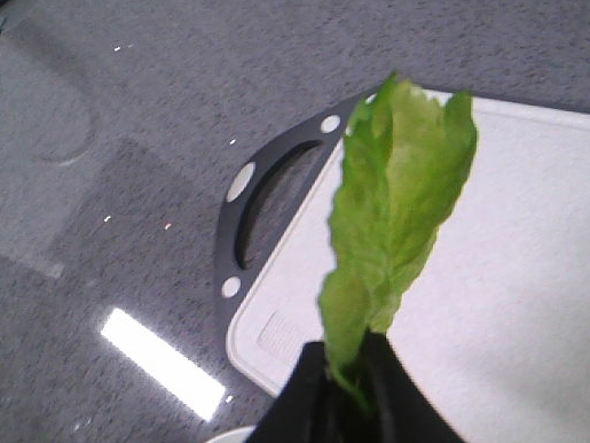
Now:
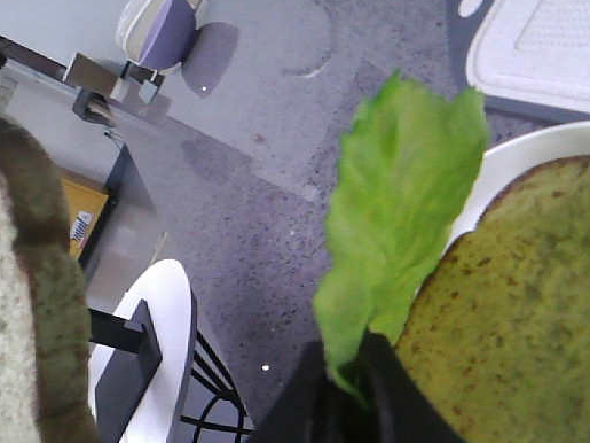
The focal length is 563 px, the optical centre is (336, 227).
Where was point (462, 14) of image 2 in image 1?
[224, 293]
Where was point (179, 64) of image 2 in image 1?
out of view
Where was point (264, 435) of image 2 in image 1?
on the gripper
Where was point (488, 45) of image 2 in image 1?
[241, 329]
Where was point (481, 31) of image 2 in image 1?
[237, 316]
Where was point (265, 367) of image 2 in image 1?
out of view
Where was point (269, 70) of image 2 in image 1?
[50, 243]
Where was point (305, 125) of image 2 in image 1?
[89, 324]
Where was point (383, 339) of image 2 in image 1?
on the gripper
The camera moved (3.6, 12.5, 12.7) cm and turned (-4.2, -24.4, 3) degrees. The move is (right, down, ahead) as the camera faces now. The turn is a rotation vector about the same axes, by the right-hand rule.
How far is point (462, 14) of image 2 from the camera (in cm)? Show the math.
Same point in image 1: (224, 293)
Lens distortion: small
Without the rotation = (224, 293) rotated by (4.2, 24.4, -3) degrees = (470, 251)
Shift in y = 251 - 14 = 237 px
Pixels from centre = 251 - 227 = 24 px
Depth = (focal length * move down - pixels from centre * move ahead) / shift = (563 * 12.5 - 24 * 12.7) / 237 = (7037.5 - 304.8) / 237 = 6732.7 / 237 = 28.4 cm
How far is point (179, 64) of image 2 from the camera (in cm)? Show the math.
Same point in image 1: out of view, so can't triangulate
Depth by eye: about 92.1 cm
